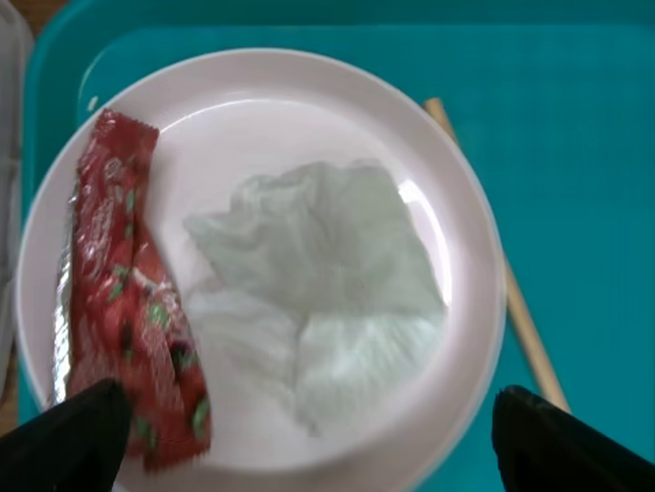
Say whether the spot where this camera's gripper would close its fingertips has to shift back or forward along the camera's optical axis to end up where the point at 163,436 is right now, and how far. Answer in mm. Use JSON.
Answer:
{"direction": "forward", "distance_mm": 72}

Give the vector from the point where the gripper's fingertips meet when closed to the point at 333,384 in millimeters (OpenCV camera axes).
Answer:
(6, 25, 95)

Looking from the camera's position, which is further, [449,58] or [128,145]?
[449,58]

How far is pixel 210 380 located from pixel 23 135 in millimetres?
131

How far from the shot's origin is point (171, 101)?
180 mm

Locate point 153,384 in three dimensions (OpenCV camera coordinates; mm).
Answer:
(-69, 55, 171)

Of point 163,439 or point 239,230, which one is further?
point 239,230

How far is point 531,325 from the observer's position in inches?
7.71

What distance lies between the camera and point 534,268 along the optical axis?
0.200m

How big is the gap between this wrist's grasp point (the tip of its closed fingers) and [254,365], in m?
0.100

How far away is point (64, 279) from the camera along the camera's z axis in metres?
0.164

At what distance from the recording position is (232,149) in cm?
18.9

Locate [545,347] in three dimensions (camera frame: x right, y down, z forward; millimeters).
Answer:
(96, 45, 199)

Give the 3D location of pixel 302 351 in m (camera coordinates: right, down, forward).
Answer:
(-0.011, 0.046, 0.191)

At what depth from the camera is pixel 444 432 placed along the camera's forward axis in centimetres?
17.9

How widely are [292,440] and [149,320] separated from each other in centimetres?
7.9

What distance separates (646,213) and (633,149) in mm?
30

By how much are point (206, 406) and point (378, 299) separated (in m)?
0.085

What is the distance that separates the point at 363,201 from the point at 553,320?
0.100m

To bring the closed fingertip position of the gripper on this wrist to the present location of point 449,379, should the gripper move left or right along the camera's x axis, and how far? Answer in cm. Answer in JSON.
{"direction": "right", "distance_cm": 5.4}

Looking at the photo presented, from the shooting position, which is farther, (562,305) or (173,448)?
(562,305)

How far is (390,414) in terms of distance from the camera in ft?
0.618

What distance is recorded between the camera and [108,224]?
0.168m

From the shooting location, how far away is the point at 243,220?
7.56 inches

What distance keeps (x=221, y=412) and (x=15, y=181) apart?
0.133 metres
